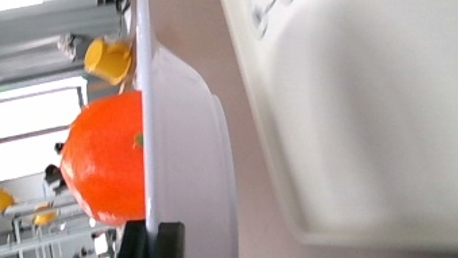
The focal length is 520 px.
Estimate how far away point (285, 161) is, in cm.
40.0
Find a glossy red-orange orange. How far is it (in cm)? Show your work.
Location: (103, 149)
Edge pixels: (99, 100), (104, 223)
Span in pixels = sqrt((104 - 99)**2 + (223 - 100)**2) = 123 px
Real span ~ 6.0 cm
Distance = focal length * real span / span in pixels = 520 * 6.0 / 123 = 25.4 cm
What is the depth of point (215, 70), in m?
0.58
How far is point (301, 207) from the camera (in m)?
0.38
